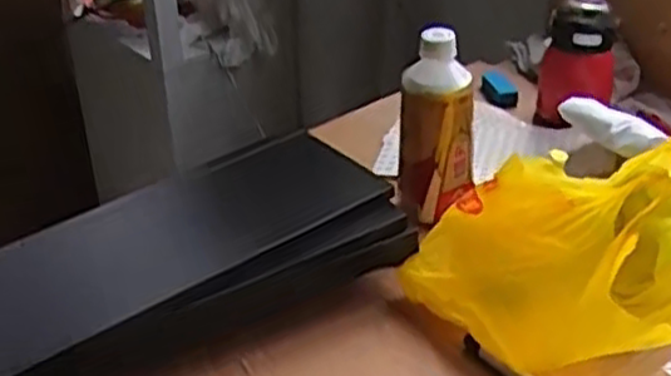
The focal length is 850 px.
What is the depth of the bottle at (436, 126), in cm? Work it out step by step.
Edges: (434, 25), (432, 225)
Actual span ≈ 18.5 cm
Span in pixels = sqrt((434 - 432)^2 + (225 - 25)^2) = 200 px
Distance from the camera = focal length * actual span / span in pixels = 850 * 18.5 / 200 = 78.6 cm
